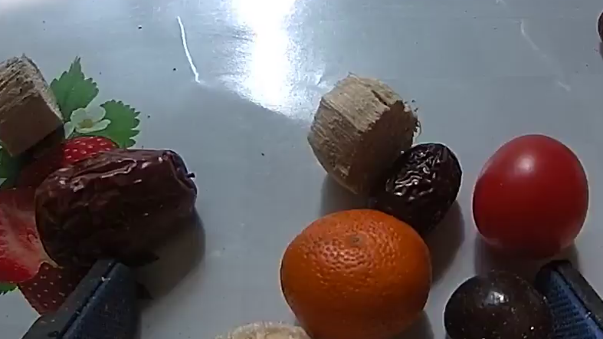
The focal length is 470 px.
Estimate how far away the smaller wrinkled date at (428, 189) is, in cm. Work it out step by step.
Real size ~ 1.7 cm
Endpoints: (394, 167), (451, 205)
Apparent size = sqrt((451 - 394)**2 + (205 - 167)**2) = 69 px
Distance = focal length * real size / apparent size = 470 * 1.7 / 69 = 11.6 cm
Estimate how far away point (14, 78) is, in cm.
11.8
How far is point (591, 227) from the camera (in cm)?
11.7
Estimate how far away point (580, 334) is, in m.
0.080
